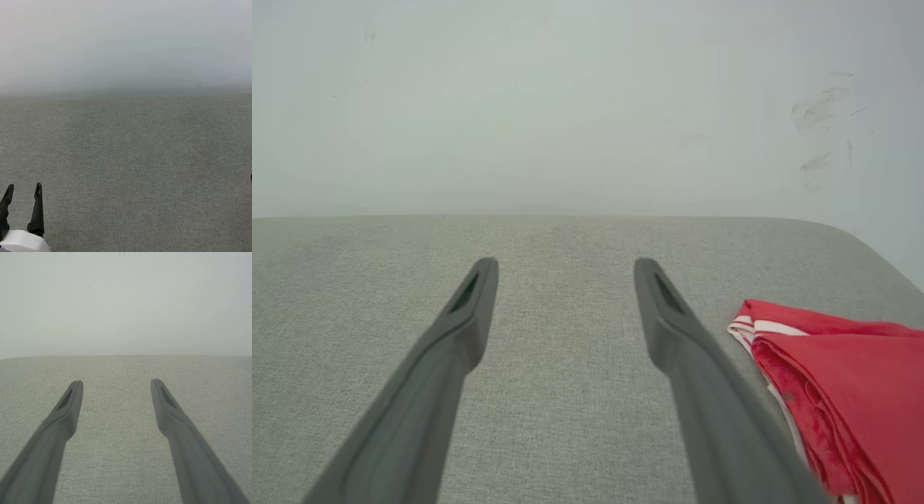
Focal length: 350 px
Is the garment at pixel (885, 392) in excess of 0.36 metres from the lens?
Nope
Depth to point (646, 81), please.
About 0.554 metres
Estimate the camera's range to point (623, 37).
About 0.521 metres
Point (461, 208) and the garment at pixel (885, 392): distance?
About 0.669 metres
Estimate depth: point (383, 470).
About 0.052 metres
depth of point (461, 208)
About 0.684 metres
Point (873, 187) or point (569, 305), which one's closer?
Point (569, 305)
